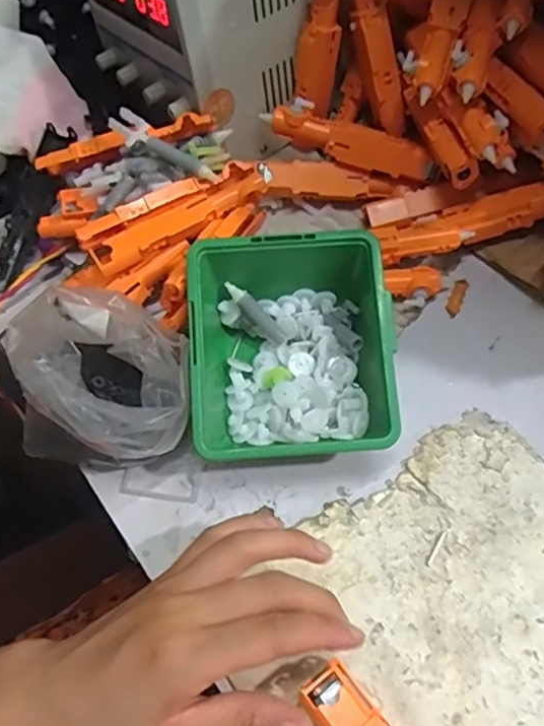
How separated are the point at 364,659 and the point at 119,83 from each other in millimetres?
397

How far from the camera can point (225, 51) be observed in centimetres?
38.2

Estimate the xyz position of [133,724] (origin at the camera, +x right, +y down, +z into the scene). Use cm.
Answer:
(-5.5, 14.4, 23.8)

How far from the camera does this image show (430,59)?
373 millimetres

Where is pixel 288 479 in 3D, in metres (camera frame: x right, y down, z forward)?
(0.010, 0.068, 0.349)

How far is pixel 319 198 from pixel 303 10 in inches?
4.52

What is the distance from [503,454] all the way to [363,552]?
101 mm

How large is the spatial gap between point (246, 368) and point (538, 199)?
0.707 feet

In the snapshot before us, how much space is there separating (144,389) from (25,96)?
0.755 feet

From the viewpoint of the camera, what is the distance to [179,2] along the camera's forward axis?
0.345 meters

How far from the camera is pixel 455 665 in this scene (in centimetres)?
29.6

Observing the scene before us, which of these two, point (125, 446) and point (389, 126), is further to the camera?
point (389, 126)

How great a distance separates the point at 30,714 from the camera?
252 mm

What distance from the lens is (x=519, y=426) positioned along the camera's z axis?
1.171 feet

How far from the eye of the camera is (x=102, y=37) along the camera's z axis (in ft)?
1.455

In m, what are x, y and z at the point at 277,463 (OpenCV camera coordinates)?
(0.003, 0.059, 0.355)

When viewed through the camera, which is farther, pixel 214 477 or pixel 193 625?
pixel 214 477

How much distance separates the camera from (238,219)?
39.6 cm

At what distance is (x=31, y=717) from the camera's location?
0.827 feet

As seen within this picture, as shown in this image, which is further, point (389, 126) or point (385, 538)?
point (389, 126)

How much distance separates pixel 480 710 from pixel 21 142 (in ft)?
1.435

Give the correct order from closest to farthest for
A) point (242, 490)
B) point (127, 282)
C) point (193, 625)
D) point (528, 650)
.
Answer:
point (193, 625) < point (528, 650) < point (242, 490) < point (127, 282)

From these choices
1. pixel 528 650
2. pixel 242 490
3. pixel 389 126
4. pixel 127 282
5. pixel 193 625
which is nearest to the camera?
pixel 193 625
